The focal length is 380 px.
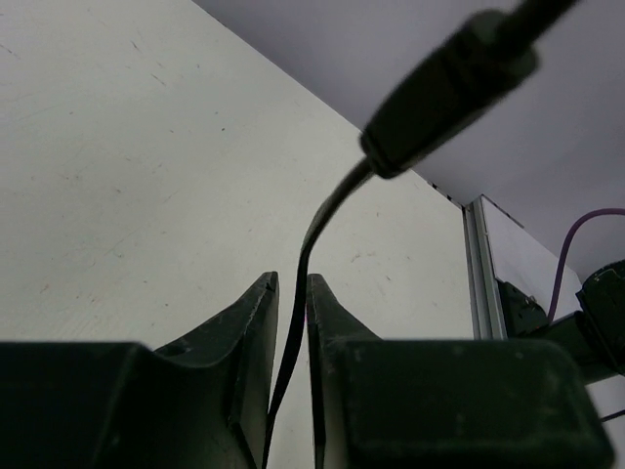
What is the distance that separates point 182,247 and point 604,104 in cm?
54.8

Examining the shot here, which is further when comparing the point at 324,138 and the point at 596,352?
the point at 324,138

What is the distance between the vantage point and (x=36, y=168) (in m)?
0.215

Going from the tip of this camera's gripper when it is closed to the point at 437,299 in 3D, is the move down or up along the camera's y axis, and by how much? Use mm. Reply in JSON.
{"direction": "down", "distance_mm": 42}

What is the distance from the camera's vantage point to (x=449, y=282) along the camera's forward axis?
0.398m

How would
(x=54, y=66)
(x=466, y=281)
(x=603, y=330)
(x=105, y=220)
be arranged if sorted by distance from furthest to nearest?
(x=466, y=281) > (x=603, y=330) > (x=54, y=66) > (x=105, y=220)

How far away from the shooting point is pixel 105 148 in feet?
0.826

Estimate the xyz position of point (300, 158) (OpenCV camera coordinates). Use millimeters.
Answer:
(-5, -78, 378)

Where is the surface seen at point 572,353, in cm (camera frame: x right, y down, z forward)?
(24.4, 10.5, 34.6)

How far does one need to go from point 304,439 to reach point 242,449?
0.149m

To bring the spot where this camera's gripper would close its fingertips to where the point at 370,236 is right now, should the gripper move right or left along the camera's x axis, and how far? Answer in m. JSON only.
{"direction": "right", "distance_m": 0.068}

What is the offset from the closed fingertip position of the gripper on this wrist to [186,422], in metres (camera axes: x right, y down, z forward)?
(-0.010, 0.008, -0.099)

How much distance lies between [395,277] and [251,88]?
0.247 metres

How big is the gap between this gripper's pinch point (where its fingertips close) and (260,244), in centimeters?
13.2

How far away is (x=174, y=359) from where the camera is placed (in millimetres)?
66

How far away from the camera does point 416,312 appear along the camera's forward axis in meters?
0.335

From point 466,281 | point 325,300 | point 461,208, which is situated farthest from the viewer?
point 461,208

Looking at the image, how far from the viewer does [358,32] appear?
0.503 meters

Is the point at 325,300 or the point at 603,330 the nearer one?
the point at 325,300

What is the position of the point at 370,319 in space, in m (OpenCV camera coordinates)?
(0.051, 0.063, 0.297)

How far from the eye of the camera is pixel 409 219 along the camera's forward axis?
432 millimetres

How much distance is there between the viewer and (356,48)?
0.514 metres

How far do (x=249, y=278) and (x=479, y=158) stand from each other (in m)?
0.449

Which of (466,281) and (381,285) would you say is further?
(466,281)

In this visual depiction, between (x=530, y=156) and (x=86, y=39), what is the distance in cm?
55.5

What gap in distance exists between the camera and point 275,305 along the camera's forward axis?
0.423 ft
